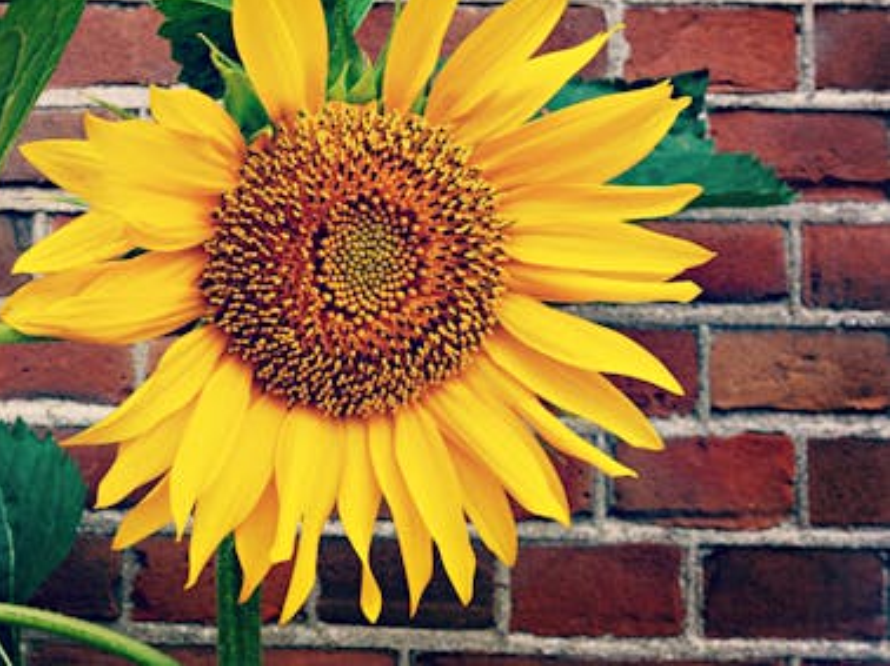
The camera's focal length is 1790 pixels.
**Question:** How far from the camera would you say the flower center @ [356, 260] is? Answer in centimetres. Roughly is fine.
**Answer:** The camera is 142 centimetres from the flower center @ [356, 260].

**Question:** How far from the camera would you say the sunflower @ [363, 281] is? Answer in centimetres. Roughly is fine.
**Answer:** The camera is 141 centimetres from the sunflower @ [363, 281].

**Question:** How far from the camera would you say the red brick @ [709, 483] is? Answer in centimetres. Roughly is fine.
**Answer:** The camera is 228 centimetres from the red brick @ [709, 483].

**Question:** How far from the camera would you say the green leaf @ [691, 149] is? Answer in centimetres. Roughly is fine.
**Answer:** The camera is 153 centimetres from the green leaf @ [691, 149].

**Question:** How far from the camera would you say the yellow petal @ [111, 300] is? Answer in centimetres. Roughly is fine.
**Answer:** The camera is 132 centimetres from the yellow petal @ [111, 300].

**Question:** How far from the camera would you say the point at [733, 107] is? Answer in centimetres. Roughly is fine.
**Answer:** The camera is 227 centimetres from the point at [733, 107].

